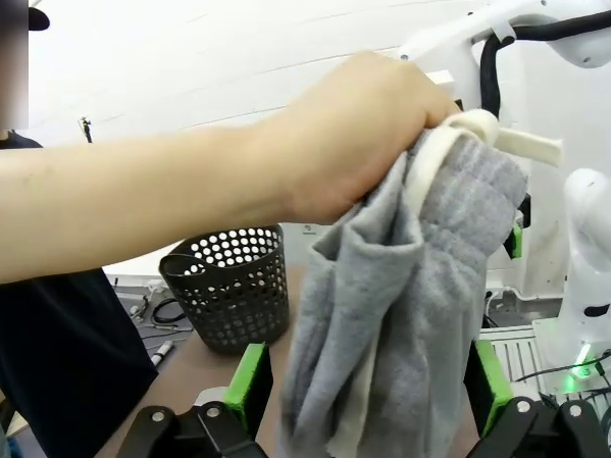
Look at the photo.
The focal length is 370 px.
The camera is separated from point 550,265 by 1.68 m.
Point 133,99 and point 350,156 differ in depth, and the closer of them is point 350,156.
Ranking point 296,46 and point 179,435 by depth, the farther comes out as point 296,46.
